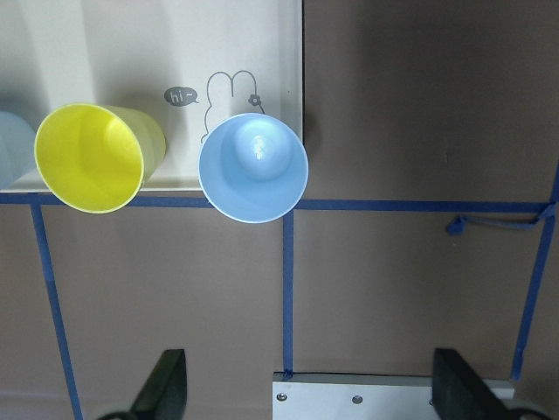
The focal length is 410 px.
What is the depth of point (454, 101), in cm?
33.9
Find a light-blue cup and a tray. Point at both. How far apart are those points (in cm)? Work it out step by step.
Light-blue cup: at (16, 133), depth ≈ 32.8 cm
Tray: at (195, 63), depth ≈ 33.6 cm
Offset in the image plane ≈ 15.6 cm
Depth offset = 33.6 - 32.8 = 0.8 cm
Distance = √(offset in the image plane² + depth offset²) = √(15.6² + 0.8²) = 15.6 cm
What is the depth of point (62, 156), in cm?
29.9
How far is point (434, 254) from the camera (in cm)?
38.5
